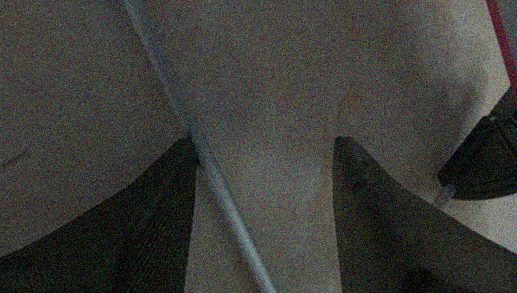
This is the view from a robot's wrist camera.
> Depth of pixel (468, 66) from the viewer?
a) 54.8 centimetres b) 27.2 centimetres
b
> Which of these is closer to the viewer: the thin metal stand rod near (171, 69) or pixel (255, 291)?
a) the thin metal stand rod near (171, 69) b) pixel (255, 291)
a
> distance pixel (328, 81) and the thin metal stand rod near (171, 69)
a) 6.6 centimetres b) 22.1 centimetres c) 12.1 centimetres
a
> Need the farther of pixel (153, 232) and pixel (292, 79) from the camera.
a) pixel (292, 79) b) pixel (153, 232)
a
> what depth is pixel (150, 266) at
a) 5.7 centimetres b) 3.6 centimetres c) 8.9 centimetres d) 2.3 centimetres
c
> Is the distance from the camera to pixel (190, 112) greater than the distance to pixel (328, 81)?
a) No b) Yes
a
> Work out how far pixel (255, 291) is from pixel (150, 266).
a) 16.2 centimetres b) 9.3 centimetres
b
